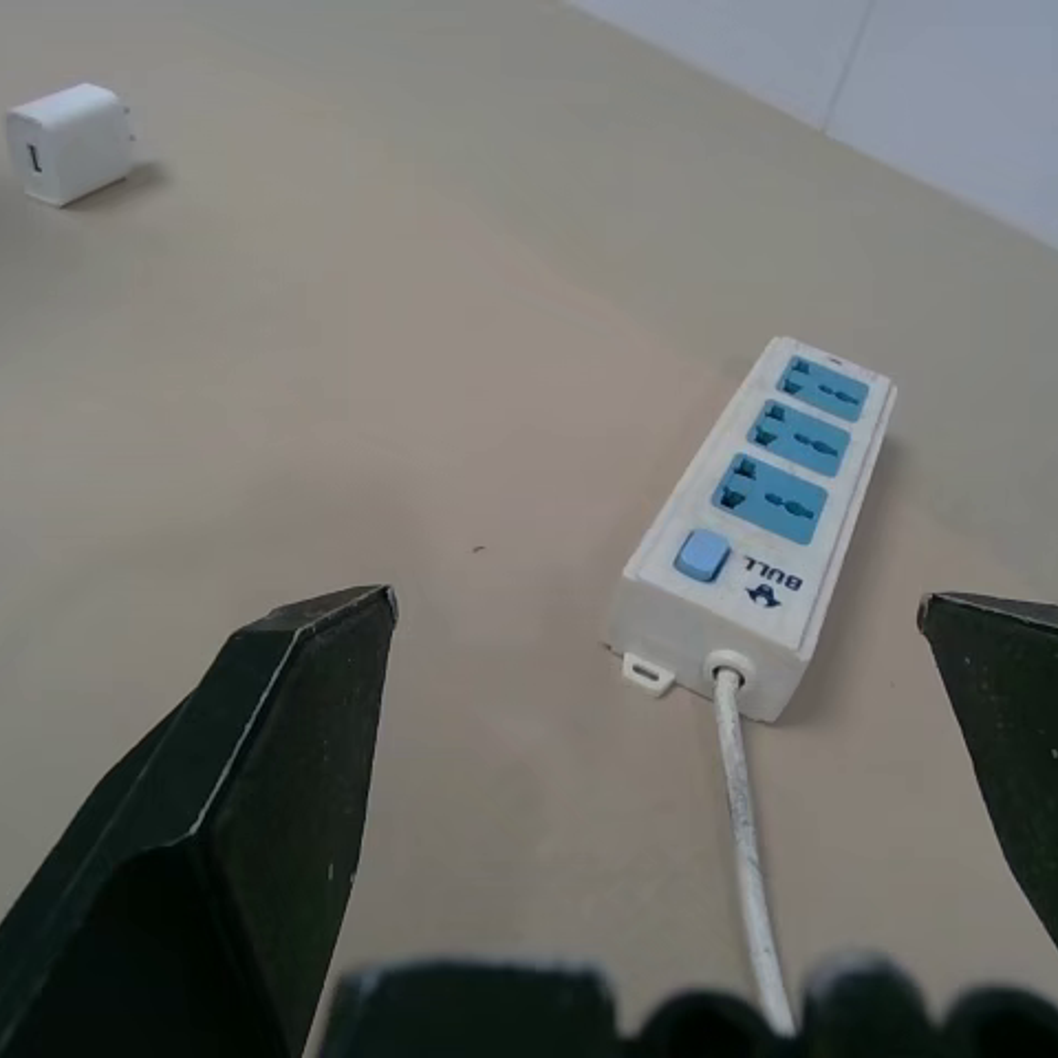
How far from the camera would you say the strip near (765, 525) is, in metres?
About 0.264 m
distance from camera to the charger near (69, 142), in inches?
About 13.7 in
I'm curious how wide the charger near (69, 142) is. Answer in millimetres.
About 48 mm
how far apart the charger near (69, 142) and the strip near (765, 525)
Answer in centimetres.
About 31.8 cm
